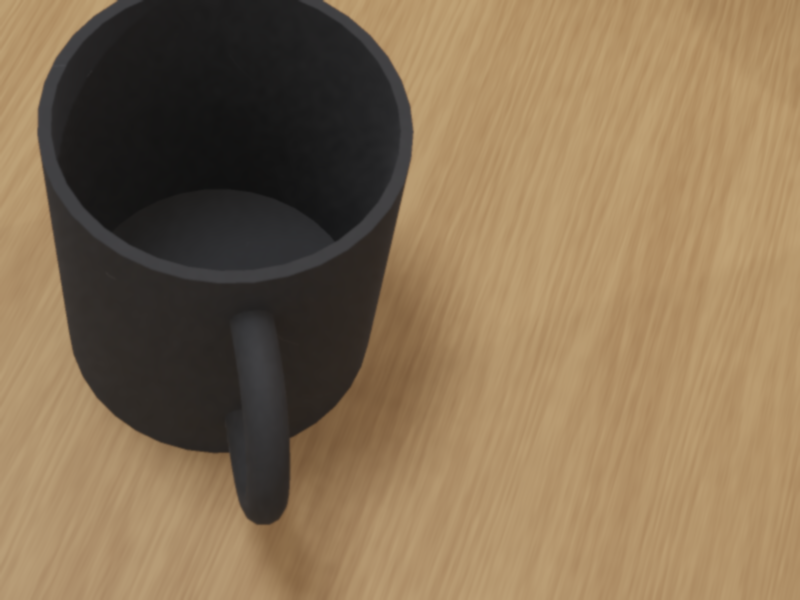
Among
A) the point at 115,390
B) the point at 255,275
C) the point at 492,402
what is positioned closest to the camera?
the point at 255,275

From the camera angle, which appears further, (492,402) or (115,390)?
(492,402)

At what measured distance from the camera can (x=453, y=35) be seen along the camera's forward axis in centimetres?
46.8

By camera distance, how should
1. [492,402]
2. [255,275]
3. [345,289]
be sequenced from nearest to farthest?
1. [255,275]
2. [345,289]
3. [492,402]

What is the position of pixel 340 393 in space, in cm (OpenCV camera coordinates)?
(-1.6, 2.5, 39.6)

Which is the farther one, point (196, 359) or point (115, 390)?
point (115, 390)

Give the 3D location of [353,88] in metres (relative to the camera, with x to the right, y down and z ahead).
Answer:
(-0.011, -0.052, 0.360)

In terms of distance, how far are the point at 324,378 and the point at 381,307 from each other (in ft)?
0.163

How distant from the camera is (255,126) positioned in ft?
1.301

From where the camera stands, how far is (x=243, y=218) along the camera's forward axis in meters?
0.421

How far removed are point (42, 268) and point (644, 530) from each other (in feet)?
0.596

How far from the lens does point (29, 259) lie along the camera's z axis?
0.410m

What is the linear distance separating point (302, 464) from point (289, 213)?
0.077 m

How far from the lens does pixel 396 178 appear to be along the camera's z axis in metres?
0.327

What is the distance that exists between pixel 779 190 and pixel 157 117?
19.5cm

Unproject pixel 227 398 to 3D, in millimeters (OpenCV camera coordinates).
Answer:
(-43, 24, 360)

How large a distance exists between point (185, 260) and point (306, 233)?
3.6 cm

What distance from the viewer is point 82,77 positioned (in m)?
0.343

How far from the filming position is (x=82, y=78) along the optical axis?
343mm

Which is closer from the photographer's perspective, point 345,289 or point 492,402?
point 345,289

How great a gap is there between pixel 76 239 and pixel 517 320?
0.480 ft

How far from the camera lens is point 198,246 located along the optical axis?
16.32 inches

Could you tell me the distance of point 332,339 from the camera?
35.4cm
